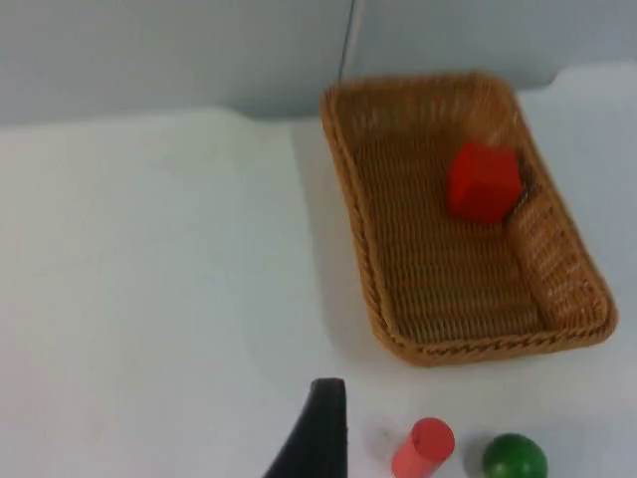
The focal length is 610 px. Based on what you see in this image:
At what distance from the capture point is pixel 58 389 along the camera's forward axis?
0.446 m

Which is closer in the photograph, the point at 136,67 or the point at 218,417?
the point at 218,417

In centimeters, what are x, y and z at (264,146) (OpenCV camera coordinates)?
(-5.8, -10.3, 60.9)

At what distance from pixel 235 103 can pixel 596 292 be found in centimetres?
38.9

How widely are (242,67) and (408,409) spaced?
36.2cm

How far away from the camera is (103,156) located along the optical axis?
57.2cm

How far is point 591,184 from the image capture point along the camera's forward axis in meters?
0.646

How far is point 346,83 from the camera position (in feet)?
1.975

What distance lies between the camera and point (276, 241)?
0.546 metres

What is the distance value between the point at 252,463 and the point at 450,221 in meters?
0.287

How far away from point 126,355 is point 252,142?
24.8 centimetres

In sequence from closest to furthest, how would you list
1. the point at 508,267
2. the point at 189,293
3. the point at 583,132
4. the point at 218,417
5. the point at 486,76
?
the point at 218,417, the point at 189,293, the point at 508,267, the point at 486,76, the point at 583,132

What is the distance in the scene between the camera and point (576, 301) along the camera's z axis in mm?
506

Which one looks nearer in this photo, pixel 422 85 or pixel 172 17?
pixel 172 17

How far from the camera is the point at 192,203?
1.827 ft

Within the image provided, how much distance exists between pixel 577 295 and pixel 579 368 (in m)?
0.063

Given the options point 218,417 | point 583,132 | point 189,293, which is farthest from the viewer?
point 583,132

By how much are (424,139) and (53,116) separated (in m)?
0.365

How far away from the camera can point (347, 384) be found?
47.8 centimetres

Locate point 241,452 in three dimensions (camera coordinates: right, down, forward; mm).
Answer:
(-58, 144, 438)

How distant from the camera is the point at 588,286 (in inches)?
19.50

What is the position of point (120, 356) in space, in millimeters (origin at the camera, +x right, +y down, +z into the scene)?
(-153, 81, 467)
